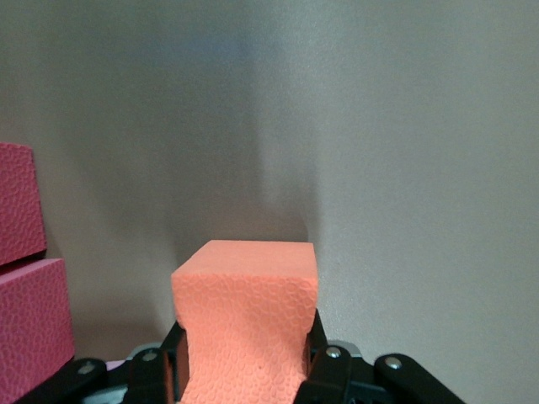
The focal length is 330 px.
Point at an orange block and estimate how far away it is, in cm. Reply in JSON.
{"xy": [246, 294], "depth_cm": 12.6}
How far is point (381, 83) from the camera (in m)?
0.191
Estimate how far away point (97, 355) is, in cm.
19.6
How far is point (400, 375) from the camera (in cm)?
10.0
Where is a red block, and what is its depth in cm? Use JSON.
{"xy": [21, 220], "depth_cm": 17.1}
